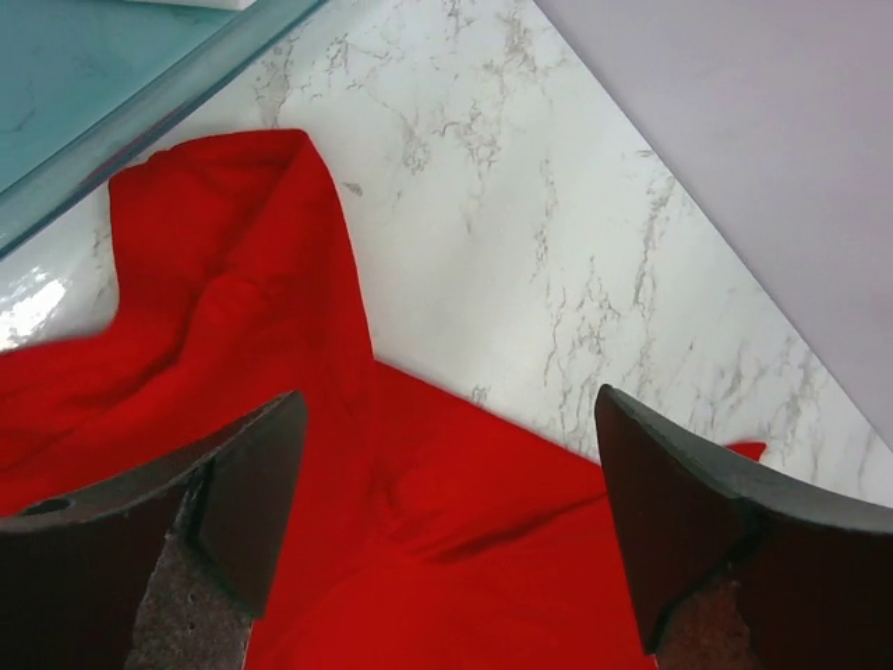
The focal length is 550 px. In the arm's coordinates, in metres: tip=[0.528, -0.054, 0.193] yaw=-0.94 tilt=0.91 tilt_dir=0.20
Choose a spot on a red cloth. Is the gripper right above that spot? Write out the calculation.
Red cloth: at (451, 543)
Where the gripper would land: (305, 351)
Error right in the image ≈ 0.094 m
Error up in the image ≈ -0.133 m
Image right, in the arm's axes = (cos(yaw), sin(yaw)) = (cos(-0.94), sin(-0.94)) = (0.590, -0.808)
Image up, in the arm's axes = (-sin(yaw), cos(yaw)) = (0.808, 0.590)
Move = error right × image right + error up × image up = 0.094 × (0.590, -0.808) + (-0.133) × (0.808, 0.590) = (-0.052, -0.154) m
Target = tip + move = (0.528, -0.054) + (-0.052, -0.154) = (0.476, -0.208) m
Length of the move = √((-0.052)² + (-0.154)²) = 0.163 m
Lined up (within 0.02 m)? 0.163 ≥ 0.02, so no
